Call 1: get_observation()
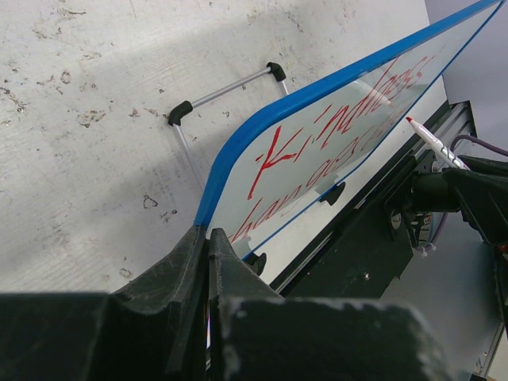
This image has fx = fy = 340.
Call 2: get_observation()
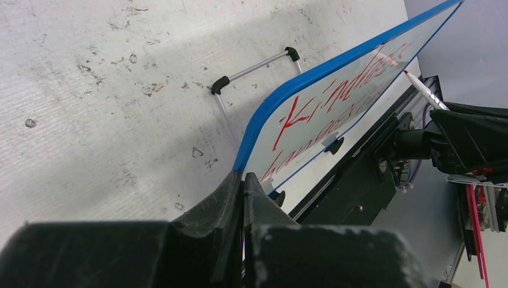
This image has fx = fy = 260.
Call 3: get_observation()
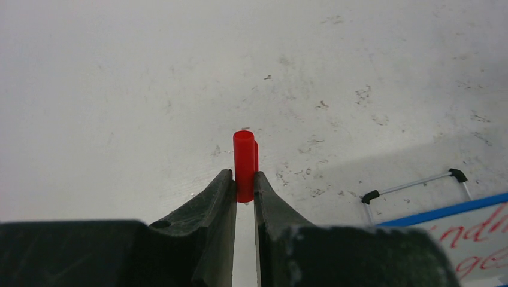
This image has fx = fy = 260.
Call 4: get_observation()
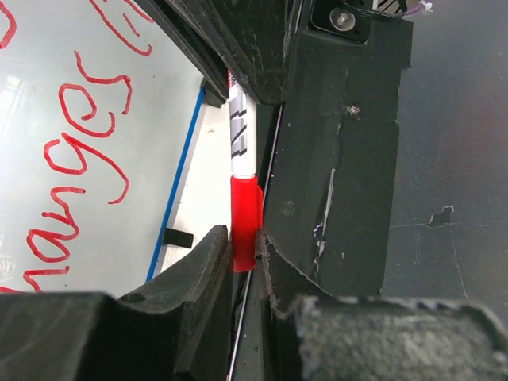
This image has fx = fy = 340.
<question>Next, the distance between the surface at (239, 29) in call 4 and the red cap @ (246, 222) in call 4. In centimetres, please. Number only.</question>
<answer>7.1</answer>
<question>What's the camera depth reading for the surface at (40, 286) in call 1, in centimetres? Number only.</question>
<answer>21.9</answer>
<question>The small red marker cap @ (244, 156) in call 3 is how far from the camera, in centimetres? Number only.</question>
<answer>13.5</answer>
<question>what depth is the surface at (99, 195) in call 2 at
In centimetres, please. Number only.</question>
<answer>22.6</answer>
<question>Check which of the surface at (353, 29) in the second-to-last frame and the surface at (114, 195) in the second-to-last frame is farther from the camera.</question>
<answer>surface at (353, 29) in the second-to-last frame</answer>
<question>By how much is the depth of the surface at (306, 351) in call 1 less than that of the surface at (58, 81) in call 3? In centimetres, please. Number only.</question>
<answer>38.1</answer>
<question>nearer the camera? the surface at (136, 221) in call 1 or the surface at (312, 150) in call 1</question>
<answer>surface at (312, 150) in call 1</answer>
